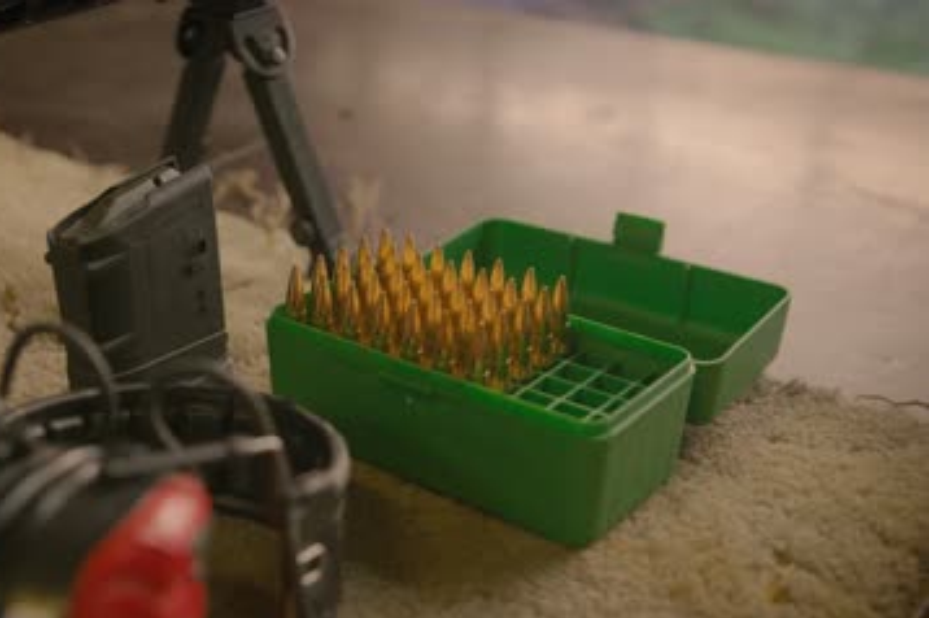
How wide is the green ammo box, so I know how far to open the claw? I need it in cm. 14.5
